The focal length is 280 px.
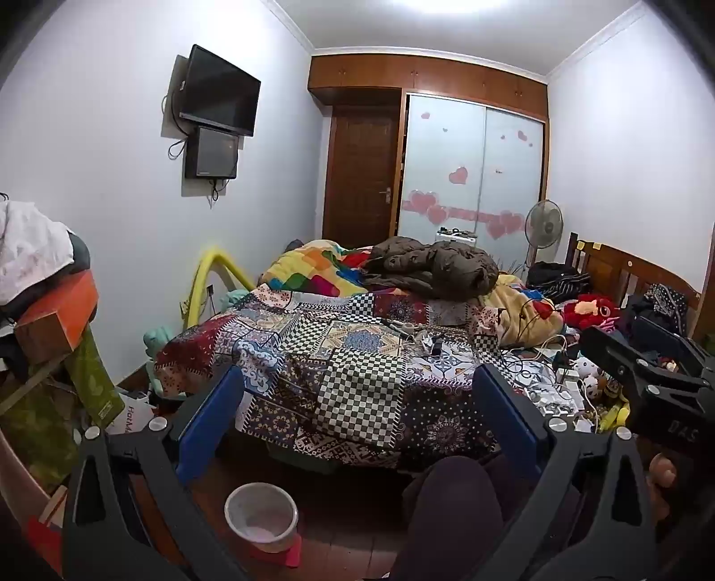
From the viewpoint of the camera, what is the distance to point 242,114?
1.365m

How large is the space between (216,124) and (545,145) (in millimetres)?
2911

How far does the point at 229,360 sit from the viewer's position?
619 millimetres

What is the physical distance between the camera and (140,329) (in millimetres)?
1018

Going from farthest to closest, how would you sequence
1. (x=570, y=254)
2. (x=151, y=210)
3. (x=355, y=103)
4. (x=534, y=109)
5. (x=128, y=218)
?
(x=355, y=103) → (x=534, y=109) → (x=570, y=254) → (x=151, y=210) → (x=128, y=218)

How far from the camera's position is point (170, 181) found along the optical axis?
3.536ft

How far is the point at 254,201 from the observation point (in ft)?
6.355

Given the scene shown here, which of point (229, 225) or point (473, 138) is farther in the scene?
point (473, 138)

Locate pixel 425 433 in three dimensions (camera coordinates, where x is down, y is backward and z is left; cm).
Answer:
(33.9, -56.2, -15.7)

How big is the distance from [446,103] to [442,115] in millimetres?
151

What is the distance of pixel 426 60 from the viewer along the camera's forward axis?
2005mm

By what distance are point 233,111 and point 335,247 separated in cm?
107.1

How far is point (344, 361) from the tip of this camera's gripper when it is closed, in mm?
574

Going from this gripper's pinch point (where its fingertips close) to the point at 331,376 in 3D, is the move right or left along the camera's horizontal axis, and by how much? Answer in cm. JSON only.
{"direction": "left", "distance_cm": 6.5}

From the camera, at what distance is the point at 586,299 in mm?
1145

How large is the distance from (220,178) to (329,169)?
2.031 metres

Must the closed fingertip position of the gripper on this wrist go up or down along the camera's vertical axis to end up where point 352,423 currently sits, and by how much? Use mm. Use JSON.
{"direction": "down", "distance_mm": 277}

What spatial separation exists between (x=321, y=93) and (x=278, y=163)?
1.137 metres

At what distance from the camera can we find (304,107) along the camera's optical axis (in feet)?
7.777

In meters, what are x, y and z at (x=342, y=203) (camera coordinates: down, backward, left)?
(-1.049, -3.291, 0.199)

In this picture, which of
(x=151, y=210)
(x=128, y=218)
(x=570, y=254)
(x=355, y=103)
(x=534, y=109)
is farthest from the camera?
(x=355, y=103)

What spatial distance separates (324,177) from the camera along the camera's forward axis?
10.523ft

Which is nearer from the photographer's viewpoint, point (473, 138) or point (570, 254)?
point (570, 254)

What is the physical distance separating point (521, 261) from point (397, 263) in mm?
2091

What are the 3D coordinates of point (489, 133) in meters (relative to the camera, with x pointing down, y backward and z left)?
(-1.532, -2.177, -1.300)

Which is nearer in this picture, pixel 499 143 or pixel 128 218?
pixel 128 218

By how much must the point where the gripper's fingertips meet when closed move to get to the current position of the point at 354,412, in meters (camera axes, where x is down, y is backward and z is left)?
(0.255, -0.466, 0.009)
